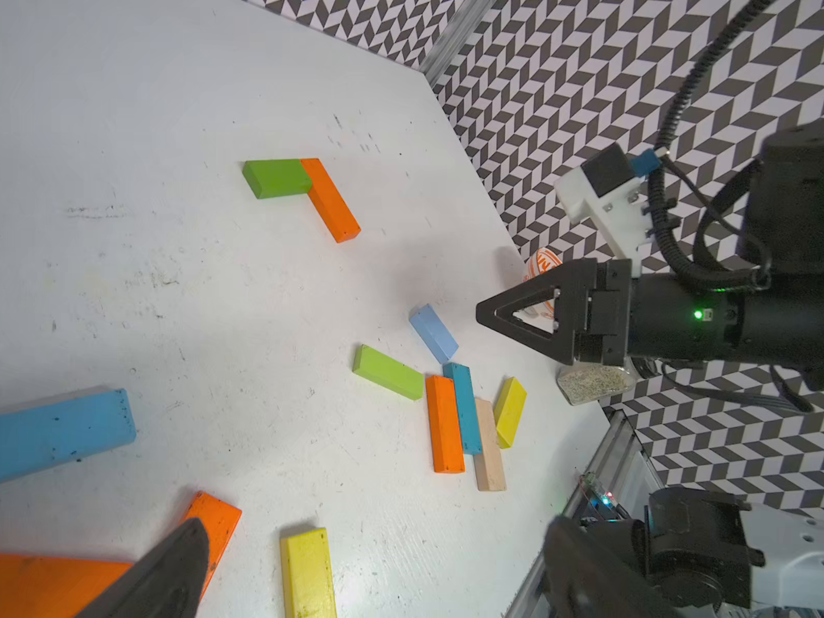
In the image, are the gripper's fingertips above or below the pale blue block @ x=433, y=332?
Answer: In the image, the gripper's fingertips are below the pale blue block @ x=433, y=332.
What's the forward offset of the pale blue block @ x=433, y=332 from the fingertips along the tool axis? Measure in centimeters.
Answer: Still 28.4 cm.
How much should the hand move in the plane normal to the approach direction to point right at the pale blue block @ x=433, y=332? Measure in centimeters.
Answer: The gripper should go 8.2 cm to the right and 9.1 cm down.
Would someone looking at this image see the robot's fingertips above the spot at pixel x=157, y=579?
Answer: Yes.
